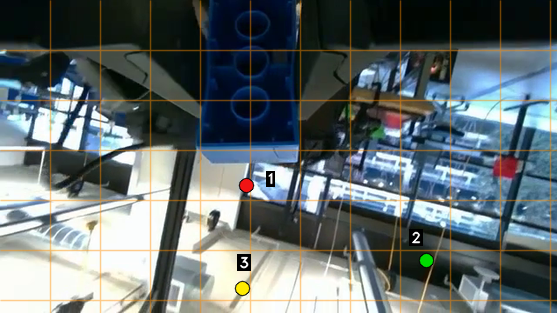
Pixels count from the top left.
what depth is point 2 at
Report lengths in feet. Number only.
14.7
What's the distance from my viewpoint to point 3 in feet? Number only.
10.8
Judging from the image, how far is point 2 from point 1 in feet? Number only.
10.4
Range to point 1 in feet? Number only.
16.4
